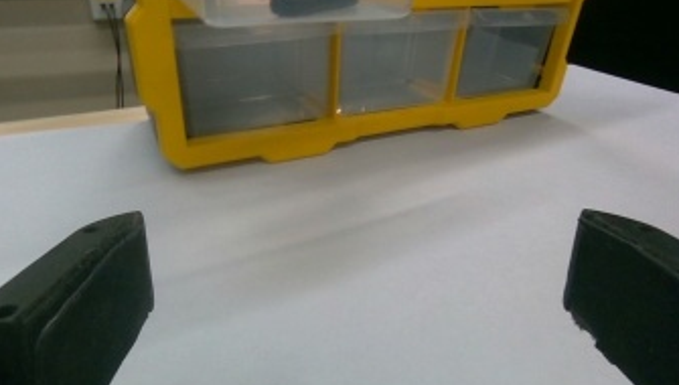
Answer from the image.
Q1. Is the surface at column 534, row 357 nearer the camera than the organizer seen at column 339, row 130, or is it the reverse? Answer in JSON.
A1. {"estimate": "surface at column 534, row 357"}

Q2. Need depth of the surface at column 159, row 369 from the camera. Answer in mm. Answer in JSON.
A2. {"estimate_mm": 173}

Q3. Which has the larger distance to the camera, the surface at column 65, row 144 or the surface at column 448, row 65? Answer in JSON.
A3. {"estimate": "surface at column 448, row 65"}

